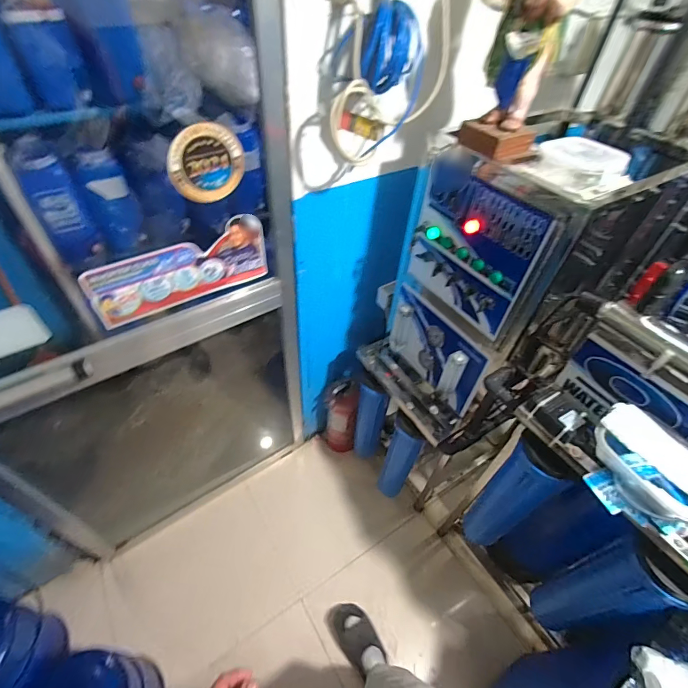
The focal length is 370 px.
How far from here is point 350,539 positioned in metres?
1.461

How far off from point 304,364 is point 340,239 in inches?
19.50

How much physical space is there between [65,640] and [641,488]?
1.642m

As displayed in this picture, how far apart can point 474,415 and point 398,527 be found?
2.316 ft

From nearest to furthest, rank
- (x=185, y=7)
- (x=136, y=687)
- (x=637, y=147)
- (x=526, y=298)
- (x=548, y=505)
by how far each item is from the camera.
(x=526, y=298)
(x=637, y=147)
(x=136, y=687)
(x=548, y=505)
(x=185, y=7)

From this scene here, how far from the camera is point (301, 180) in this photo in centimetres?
86.5

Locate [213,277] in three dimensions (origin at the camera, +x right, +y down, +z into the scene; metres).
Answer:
(-0.318, -0.163, 0.892)

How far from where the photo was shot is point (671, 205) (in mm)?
949

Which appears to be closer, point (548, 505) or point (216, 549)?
point (548, 505)

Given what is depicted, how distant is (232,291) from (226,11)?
3.634 feet

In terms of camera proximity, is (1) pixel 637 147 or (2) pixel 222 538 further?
(2) pixel 222 538

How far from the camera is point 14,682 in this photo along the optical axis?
949mm

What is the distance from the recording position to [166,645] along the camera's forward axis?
1245 millimetres

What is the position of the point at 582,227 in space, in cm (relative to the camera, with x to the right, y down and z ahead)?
(40.7, -20.0, 64.6)

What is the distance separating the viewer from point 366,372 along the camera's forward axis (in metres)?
1.270

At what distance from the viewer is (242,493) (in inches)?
62.02

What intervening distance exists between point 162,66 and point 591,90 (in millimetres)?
1298

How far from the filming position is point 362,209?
1.055 m

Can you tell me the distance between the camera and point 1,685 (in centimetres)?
91.5

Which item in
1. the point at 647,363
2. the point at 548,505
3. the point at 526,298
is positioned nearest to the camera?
the point at 647,363

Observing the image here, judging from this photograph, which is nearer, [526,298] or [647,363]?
[647,363]

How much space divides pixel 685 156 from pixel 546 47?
1.511 feet

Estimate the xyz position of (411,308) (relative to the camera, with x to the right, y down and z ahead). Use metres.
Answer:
(0.196, -0.106, 1.099)
